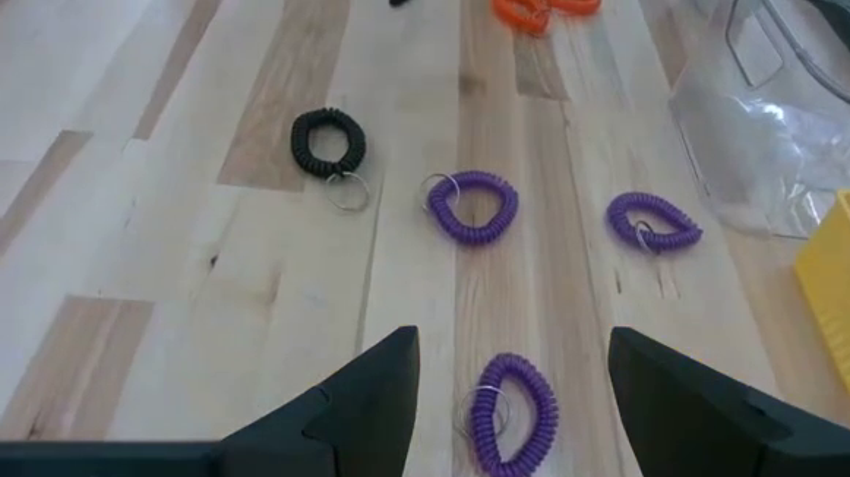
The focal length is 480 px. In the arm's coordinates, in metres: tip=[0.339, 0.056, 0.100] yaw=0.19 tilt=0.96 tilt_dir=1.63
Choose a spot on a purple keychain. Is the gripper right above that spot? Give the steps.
Purple keychain: at (508, 473)
Where the gripper would land: (445, 449)
Gap right in the picture ≈ 0.026 m
Gap up in the picture ≈ -0.009 m
Picture right, in the arm's axes = (cos(yaw), sin(yaw)) = (cos(0.19), sin(0.19)) = (0.982, 0.189)
Picture up, in the arm's axes = (-sin(yaw), cos(yaw)) = (-0.189, 0.982)
Move = gap right · picture right + gap up · picture up = 0.026 · (0.982, 0.189) + (-0.009) · (-0.189, 0.982) = (0.027, -0.004) m
Target = tip + move = (0.339, 0.056) + (0.027, -0.004) = (0.366, 0.052) m
Distance to move = √(0.027² + (-0.004)²) = 0.027 m
Lined up (within 0.02 m)? 0.027 ≥ 0.02, so no
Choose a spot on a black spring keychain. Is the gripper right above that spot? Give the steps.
Black spring keychain: at (319, 168)
Where the gripper would land: (445, 449)
Gap right in the picture ≈ -0.077 m
Gap up in the picture ≈ 0.146 m
Picture right, in the arm's axes = (cos(yaw), sin(yaw)) = (cos(0.19), sin(0.19)) = (0.982, 0.189)
Picture up, in the arm's axes = (-sin(yaw), cos(yaw)) = (-0.189, 0.982)
Move = gap right · picture right + gap up · picture up = -0.077 · (0.982, 0.189) + 0.146 · (-0.189, 0.982) = (-0.103, 0.129) m
Target = tip + move = (0.339, 0.056) + (-0.103, 0.129) = (0.236, 0.185) m
Distance to move = √((-0.103)² + 0.129²) = 0.165 m
Lined up (within 0.02 m)? 0.165 ≥ 0.02, so no
